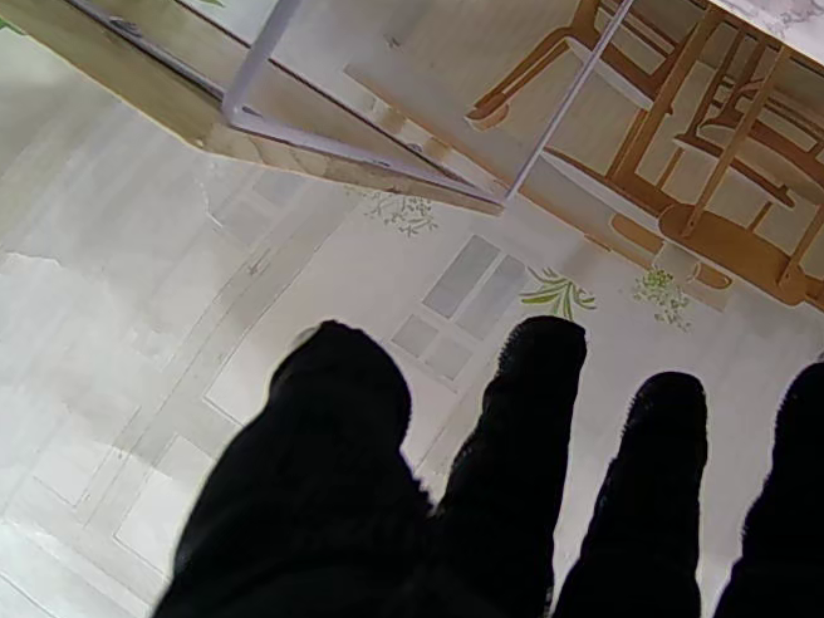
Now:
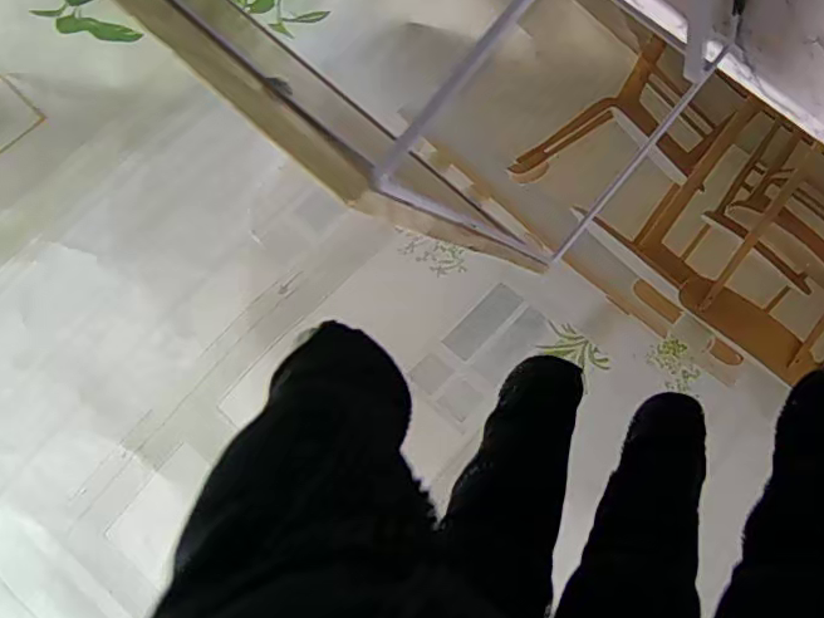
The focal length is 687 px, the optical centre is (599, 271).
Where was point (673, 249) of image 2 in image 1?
[648, 178]
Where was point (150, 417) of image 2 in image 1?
[139, 415]
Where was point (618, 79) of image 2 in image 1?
[569, 7]
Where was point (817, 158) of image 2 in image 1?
[785, 64]
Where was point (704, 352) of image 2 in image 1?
[690, 279]
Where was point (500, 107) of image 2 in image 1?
[450, 52]
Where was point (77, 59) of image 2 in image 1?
[2, 59]
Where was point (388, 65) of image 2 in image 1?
[324, 23]
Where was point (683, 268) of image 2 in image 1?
[661, 196]
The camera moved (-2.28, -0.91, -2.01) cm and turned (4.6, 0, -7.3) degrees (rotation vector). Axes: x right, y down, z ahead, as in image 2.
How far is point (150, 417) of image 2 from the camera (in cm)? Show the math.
Same point in image 1: (139, 415)
Lens distortion: small
Without the rotation = (139, 415) rotated by (-4.6, 0, 7.3) degrees = (113, 412)
Shift in x = 113 - 150 = -37 px
Pixels from centre = 113 - 599 = -486 px
Depth = (focal length · move right - pixels from centre · move ahead) / shift = (687 · (-2.28) - (-486) · (-2.01)) / (-37) = (-1566.36 - 976.86) / (-37) = -2543.22 / (-37) = 68.7 cm
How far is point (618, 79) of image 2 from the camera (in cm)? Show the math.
Same point in image 1: (569, 7)
Lens distortion: small
Without the rotation = (569, 7) rotated by (-4.6, 0, 7.3) degrees = (599, 67)
Shift in x = 599 - 618 = -19 px
Pixels from centre = 599 - 599 = 0 px
Depth = (focal length · move right - pixels from centre · move ahead) / shift = (687 · (-2.28) - 0 · (-2.01)) / (-19) = (-1566.36 - 0) / (-19) = -1566.36 / (-19) = 82.4 cm
